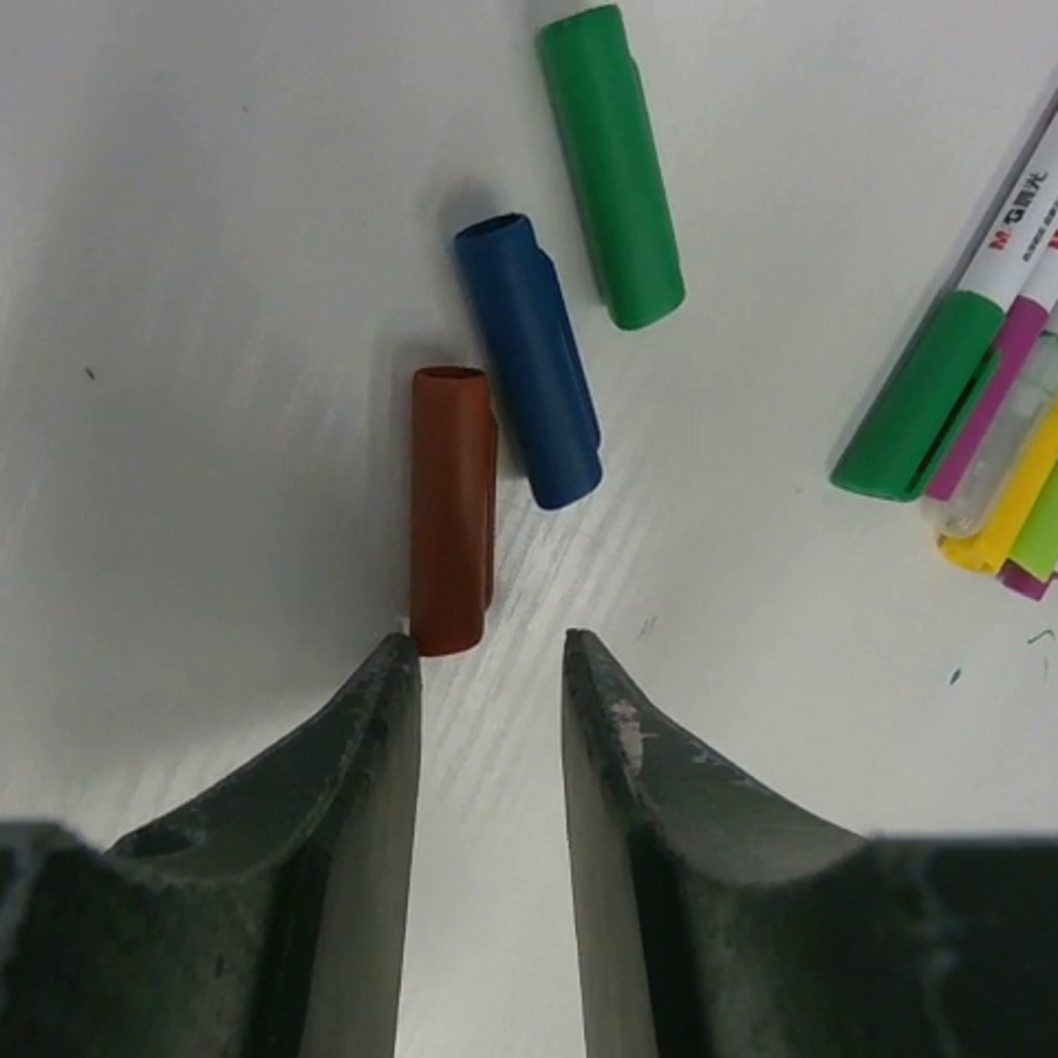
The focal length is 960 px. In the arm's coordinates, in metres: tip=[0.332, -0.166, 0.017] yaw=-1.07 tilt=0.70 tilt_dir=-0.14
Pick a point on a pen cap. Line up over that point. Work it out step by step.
Pen cap: at (594, 78)
Spot straight below the gripper: (486, 647)
Gap right in the picture ≈ 0.013 m
Gap up in the picture ≈ 0.082 m
Picture right, in the arm's axes = (cos(yaw), sin(yaw)) = (cos(-1.07), sin(-1.07)) = (0.480, -0.877)
Picture up, in the arm's axes = (-sin(yaw), cos(yaw)) = (0.877, 0.480)
Move = gap right · picture right + gap up · picture up = 0.013 · (0.480, -0.877) + 0.082 · (0.877, 0.480) = (0.078, 0.028) m
Target = tip + move = (0.332, -0.166) + (0.078, 0.028) = (0.410, -0.138) m
Length of the move = √(0.078² + 0.028²) = 0.083 m
Lined up already (within 0.02 m)? 0.083 ≥ 0.02, so no
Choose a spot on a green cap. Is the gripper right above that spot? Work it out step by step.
Green cap: at (911, 424)
Spot straight below the gripper: (486, 647)
Gap right in the picture ≈ 0.085 m
Gap up in the picture ≈ 0.028 m
Picture right, in the arm's axes = (cos(yaw), sin(yaw)) = (cos(-1.07), sin(-1.07)) = (0.480, -0.877)
Picture up, in the arm's axes = (-sin(yaw), cos(yaw)) = (0.877, 0.480)
Move = gap right · picture right + gap up · picture up = 0.085 · (0.480, -0.877) + 0.028 · (0.877, 0.480) = (0.065, -0.061) m
Target = tip + move = (0.332, -0.166) + (0.065, -0.061) = (0.397, -0.227) m
Length of the move = √(0.065² + (-0.061)²) = 0.089 m
Lined up (within 0.02 m)? 0.089 ≥ 0.02, so no
